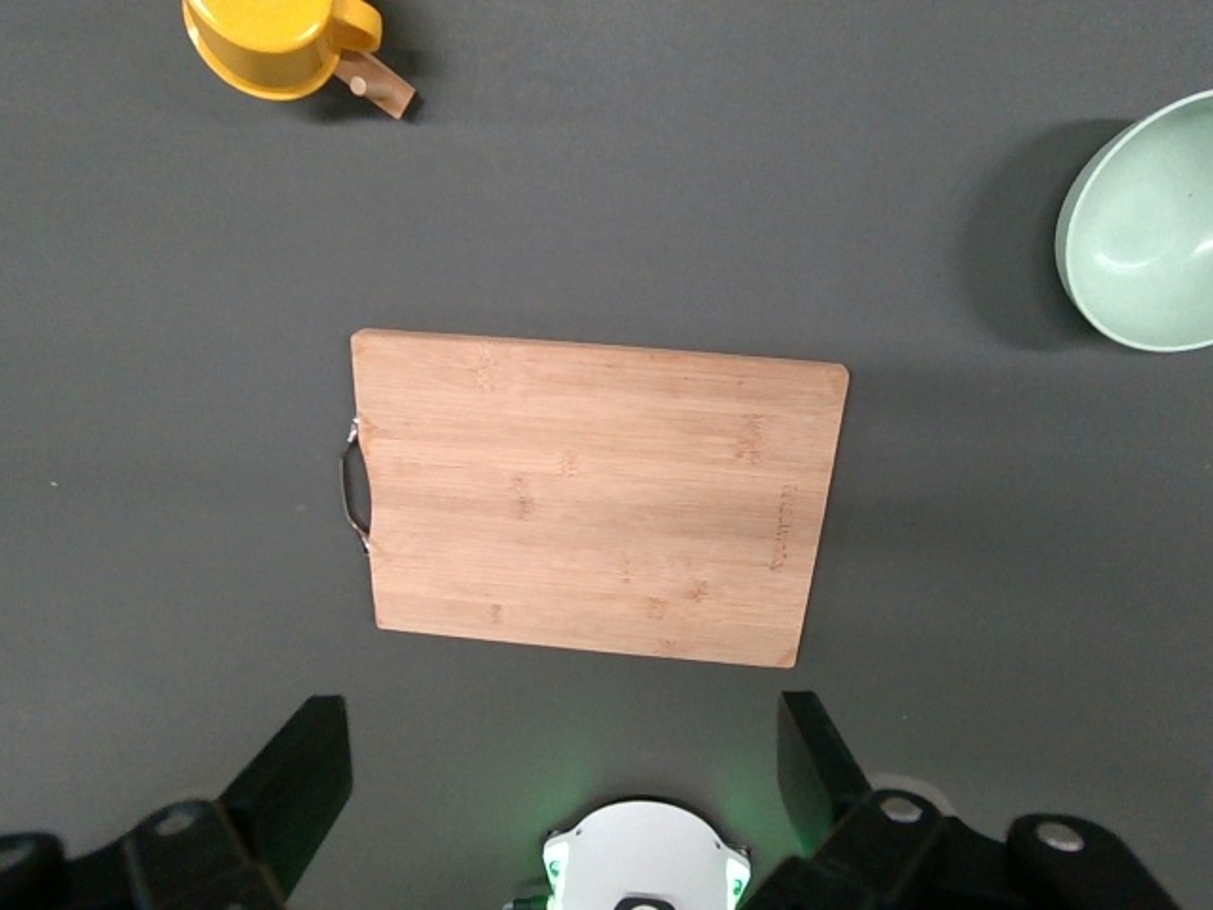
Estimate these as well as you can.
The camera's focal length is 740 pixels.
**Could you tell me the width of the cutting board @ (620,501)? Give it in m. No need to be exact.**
0.32 meters

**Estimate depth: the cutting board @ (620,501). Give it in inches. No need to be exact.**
21 inches

